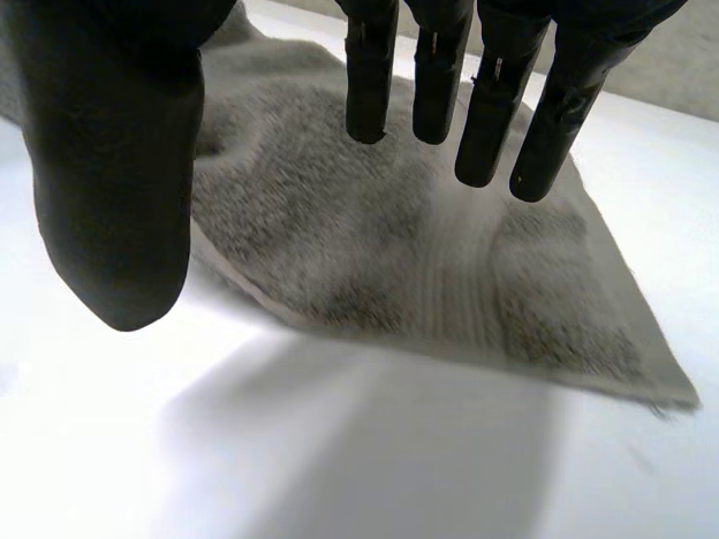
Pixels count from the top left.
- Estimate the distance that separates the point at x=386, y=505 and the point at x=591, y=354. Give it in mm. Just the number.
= 100
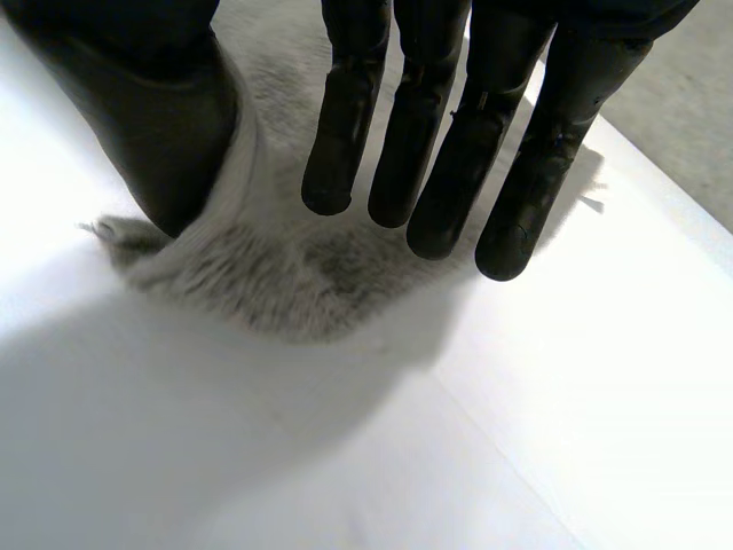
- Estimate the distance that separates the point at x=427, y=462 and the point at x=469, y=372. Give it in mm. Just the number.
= 40
